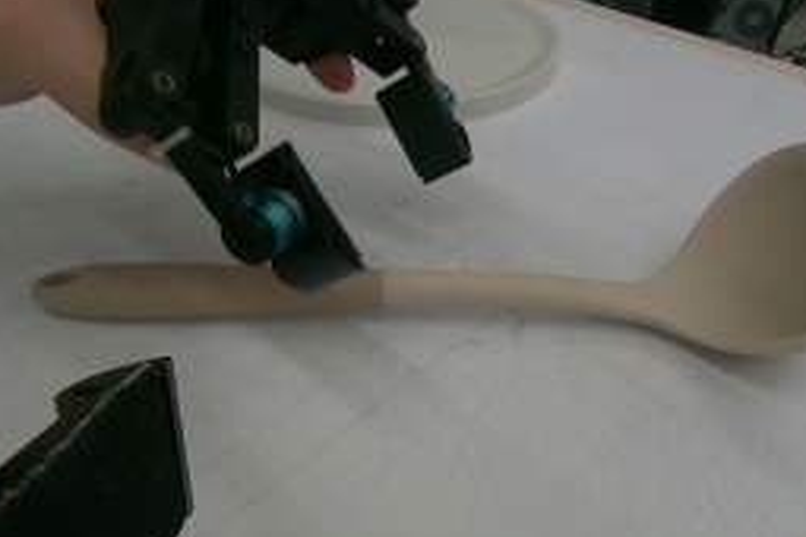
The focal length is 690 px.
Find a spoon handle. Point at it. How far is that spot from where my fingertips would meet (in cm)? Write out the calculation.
Where the fingertips would meet: at (489, 393), depth ≈ 11.2 cm
Spoon handle: at (99, 292), depth ≈ 24.4 cm
Ahead = object depth - fingertip depth = 24.4 - 11.2 = 13.2 cm
Right of the fingertips ≈ -12.9 cm
Down from the fingertips ≈ -2.8 cm
Total distance = √(ahead² + right² + down²) = √(13.2² + (-12.9)² + (-2.8)²) = 18.7 cm
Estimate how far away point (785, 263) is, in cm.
23.7
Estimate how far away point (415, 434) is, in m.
0.22
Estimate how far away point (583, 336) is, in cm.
25.0
